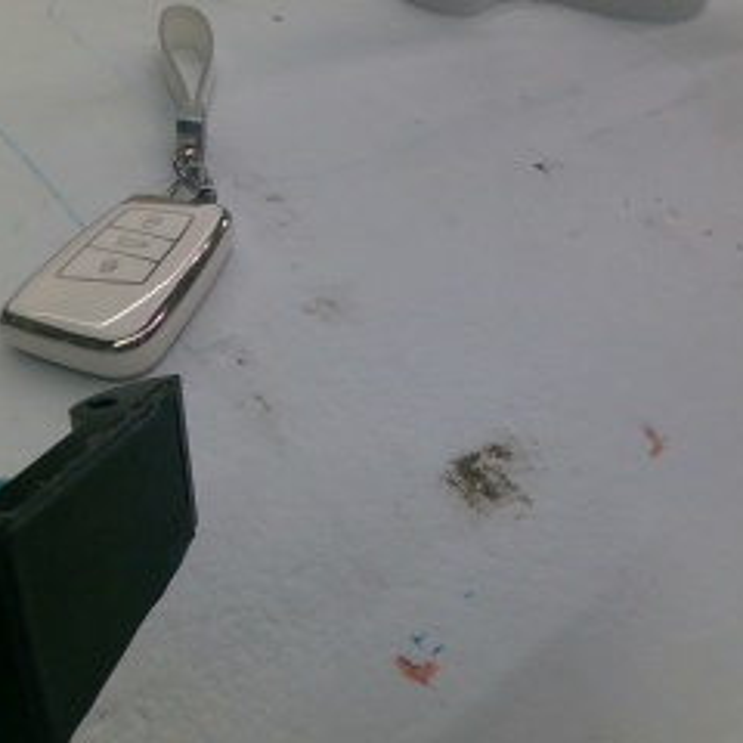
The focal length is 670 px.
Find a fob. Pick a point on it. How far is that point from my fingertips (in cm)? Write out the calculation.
Where the fingertips would meet: at (484, 416), depth ≈ 11.4 cm
Fob: at (97, 317), depth ≈ 17.3 cm
Ahead = object depth − fingertip depth = 17.3 − 11.4 = 5.9 cm
Right of the fingertips ≈ -9.5 cm
Down from the fingertips ≈ -2.2 cm
Straight-line distance = √(ahead² + right² + down²) = √(5.9² + (-9.5)² + (-2.2)²) = 11.4 cm
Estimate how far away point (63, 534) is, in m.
0.064
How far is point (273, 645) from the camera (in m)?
0.145
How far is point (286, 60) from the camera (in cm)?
30.4
